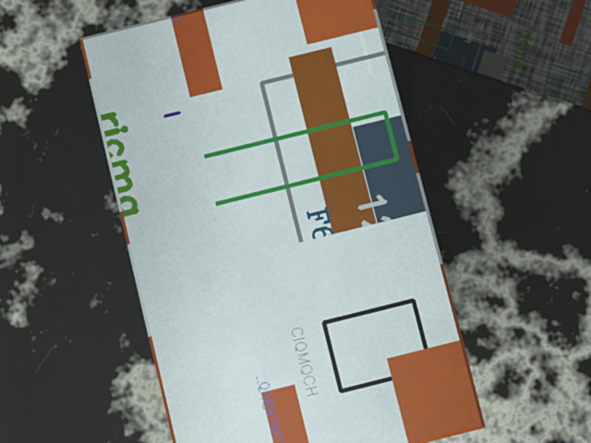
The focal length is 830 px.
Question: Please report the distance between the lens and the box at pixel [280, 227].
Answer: 17.1 centimeters

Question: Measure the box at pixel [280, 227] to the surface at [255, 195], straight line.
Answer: 0.8 centimeters

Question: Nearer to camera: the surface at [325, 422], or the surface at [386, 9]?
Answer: The surface at [325, 422]

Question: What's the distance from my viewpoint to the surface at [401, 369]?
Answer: 16.9 centimeters

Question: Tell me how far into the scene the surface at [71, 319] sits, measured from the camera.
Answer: 31.8 centimeters

